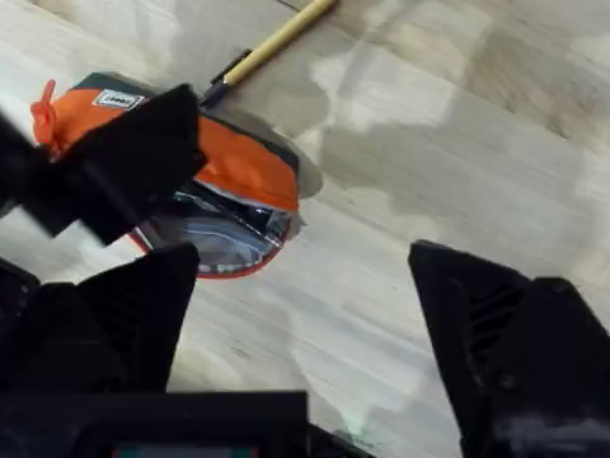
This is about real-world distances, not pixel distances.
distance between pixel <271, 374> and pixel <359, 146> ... 0.269 m.
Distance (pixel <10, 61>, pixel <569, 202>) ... 0.506 m.
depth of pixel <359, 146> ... 0.386 m.
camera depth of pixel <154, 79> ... 0.405 m.
